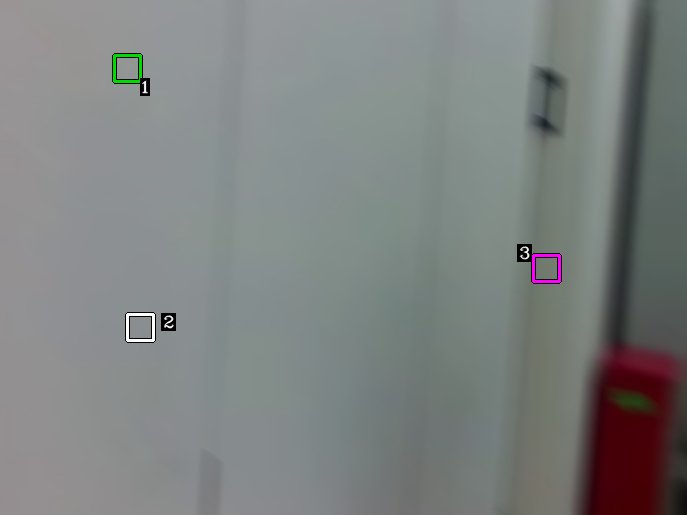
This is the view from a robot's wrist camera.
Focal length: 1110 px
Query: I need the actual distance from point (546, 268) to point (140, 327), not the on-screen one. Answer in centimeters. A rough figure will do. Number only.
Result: 146
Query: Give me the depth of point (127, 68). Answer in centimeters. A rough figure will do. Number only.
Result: 44
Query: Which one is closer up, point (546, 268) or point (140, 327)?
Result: point (140, 327)
